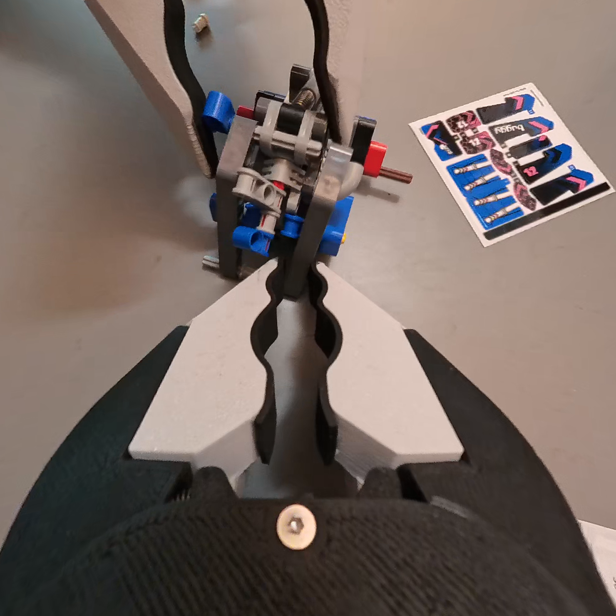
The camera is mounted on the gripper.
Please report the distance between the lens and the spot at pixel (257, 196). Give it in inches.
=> Roughly 4.3 inches.
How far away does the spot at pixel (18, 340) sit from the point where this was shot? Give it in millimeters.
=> 137 millimeters.
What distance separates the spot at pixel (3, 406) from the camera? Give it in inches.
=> It's roughly 5.1 inches from the lens.
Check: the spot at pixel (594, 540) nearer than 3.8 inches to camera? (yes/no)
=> No
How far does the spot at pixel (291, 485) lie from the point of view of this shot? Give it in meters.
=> Somewhere near 0.135 meters.
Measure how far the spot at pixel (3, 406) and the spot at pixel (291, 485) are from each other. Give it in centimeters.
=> Estimated: 11.9 centimeters.
